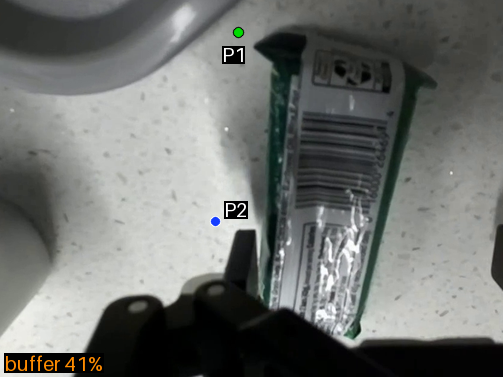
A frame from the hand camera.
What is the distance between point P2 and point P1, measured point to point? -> about 7.3 centimetres
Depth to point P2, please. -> about 17.7 centimetres
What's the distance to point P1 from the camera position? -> about 14.3 centimetres
